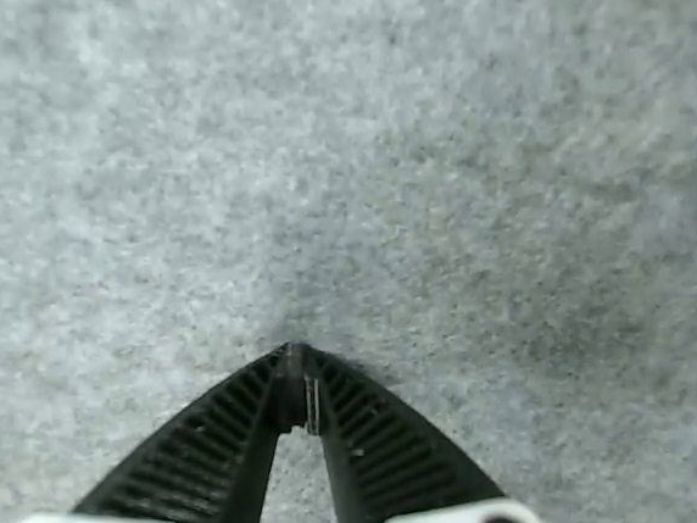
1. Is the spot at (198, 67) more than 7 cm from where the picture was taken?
yes
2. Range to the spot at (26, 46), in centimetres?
Roughly 9.5 cm from the viewpoint.
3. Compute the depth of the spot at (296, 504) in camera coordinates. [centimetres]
I'd say 13.1 cm.
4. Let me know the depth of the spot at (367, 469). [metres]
The depth is 0.088 m.
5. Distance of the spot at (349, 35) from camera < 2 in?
no
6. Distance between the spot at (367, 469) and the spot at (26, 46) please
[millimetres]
Close to 92 mm.
